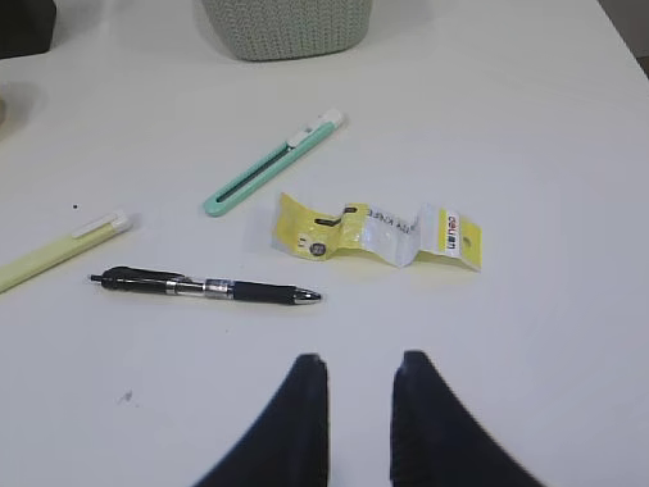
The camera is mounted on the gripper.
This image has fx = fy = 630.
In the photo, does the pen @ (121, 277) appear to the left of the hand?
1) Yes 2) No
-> 1
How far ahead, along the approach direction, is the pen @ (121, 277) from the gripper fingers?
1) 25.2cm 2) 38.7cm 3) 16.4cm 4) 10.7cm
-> 1
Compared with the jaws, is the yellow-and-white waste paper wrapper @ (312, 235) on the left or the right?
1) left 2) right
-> 1
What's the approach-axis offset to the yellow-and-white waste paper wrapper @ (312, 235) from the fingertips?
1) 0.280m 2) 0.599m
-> 1
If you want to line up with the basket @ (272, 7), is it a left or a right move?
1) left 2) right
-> 1
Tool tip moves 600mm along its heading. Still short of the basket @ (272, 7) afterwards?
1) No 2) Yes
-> 1
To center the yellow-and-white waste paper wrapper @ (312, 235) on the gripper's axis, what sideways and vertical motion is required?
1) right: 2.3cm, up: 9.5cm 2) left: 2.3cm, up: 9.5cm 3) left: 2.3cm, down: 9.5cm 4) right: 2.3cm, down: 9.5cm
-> 3
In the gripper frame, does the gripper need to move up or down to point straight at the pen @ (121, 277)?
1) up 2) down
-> 2
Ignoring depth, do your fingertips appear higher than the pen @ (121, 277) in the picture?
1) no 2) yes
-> 1
